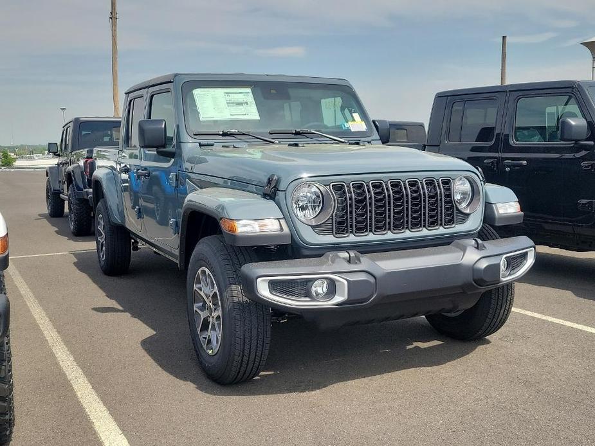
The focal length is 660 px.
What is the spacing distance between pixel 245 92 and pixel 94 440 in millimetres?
3096

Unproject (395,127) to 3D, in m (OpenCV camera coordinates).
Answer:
(2.46, -2.41, 16.66)

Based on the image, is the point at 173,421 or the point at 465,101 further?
the point at 465,101

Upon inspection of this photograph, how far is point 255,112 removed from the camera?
5434 millimetres

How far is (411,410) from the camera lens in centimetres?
371

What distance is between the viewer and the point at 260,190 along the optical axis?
13.3 feet

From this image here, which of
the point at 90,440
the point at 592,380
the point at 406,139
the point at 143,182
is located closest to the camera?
the point at 90,440

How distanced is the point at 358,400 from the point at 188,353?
56.4 inches

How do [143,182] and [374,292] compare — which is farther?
[143,182]

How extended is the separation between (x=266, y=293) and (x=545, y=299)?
3733 millimetres

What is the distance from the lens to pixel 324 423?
11.7 feet

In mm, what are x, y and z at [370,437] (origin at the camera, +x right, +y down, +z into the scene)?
(373, 1101, 3396)

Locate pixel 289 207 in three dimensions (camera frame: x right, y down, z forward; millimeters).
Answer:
(-45, -87, 3816)

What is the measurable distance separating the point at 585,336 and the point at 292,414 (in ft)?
8.58

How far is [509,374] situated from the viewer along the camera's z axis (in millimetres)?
4250

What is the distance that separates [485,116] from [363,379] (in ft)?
14.4

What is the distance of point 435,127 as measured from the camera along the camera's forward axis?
821 cm

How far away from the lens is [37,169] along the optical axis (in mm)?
50750

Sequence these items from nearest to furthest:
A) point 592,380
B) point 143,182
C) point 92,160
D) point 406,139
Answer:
1. point 592,380
2. point 143,182
3. point 92,160
4. point 406,139

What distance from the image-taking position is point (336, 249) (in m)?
3.90

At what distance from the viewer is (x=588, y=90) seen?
6641mm

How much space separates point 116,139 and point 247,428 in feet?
31.6
